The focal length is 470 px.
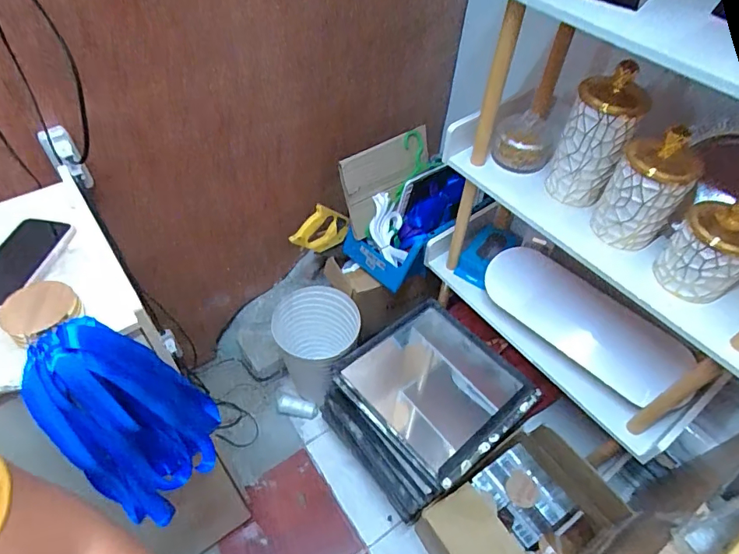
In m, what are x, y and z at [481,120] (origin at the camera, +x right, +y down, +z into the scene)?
(0.203, -0.285, 0.857)

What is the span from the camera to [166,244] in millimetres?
1276

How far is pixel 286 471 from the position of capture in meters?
1.271

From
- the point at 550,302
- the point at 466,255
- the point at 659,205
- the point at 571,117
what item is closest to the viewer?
the point at 659,205

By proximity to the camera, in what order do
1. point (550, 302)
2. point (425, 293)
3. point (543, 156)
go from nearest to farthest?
point (543, 156), point (550, 302), point (425, 293)

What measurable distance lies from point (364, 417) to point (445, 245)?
17.66 inches

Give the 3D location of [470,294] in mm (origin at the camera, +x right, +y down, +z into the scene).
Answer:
(244, 42, 1138)

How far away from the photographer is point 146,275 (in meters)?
1.278

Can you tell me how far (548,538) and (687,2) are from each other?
3.469ft

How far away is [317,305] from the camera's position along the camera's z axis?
1192mm

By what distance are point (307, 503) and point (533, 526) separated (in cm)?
56.7

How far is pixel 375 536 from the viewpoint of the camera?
1.187m

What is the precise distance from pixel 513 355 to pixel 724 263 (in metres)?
0.595

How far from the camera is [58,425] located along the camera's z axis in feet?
1.680

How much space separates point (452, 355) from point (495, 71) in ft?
2.386

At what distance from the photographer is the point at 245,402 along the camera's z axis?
1381 millimetres

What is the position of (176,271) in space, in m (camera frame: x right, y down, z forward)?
(-0.546, -0.017, 1.334)

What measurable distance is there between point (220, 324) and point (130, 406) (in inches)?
35.20

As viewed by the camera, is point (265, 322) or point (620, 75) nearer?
point (620, 75)

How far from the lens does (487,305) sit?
3.638 feet

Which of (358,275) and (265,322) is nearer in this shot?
(358,275)

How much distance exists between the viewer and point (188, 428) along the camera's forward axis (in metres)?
0.658
